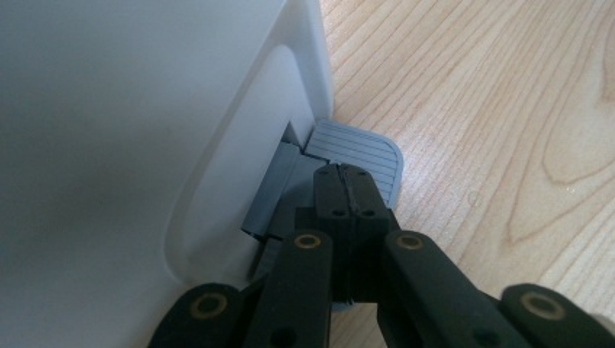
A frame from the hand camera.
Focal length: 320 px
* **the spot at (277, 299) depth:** 5.3 centimetres
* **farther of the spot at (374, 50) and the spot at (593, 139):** the spot at (374, 50)
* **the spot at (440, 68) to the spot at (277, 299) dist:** 13.0 centimetres
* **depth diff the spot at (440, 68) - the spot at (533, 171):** 2.5 centimetres
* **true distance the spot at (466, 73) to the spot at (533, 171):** 5.1 centimetres
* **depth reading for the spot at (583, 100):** 12.3 centimetres
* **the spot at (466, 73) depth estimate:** 13.8 centimetres
